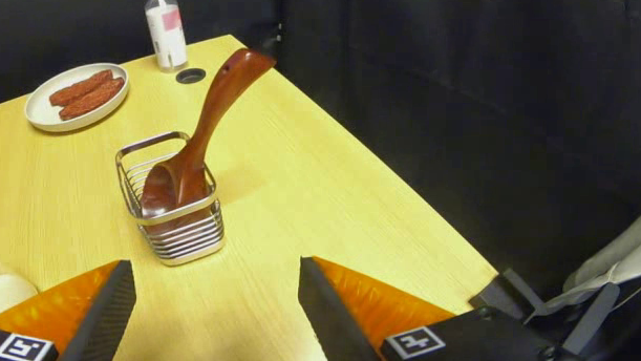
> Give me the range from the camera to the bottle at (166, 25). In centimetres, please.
I'd estimate 48.0 centimetres.
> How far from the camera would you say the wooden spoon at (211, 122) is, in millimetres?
Close to 241 millimetres.
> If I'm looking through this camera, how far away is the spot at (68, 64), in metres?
I'd say 0.577 metres.
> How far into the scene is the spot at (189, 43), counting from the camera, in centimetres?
Around 77.4 centimetres.
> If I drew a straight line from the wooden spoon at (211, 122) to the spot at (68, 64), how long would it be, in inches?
The distance is about 25.5 inches.
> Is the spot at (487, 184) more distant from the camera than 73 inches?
no
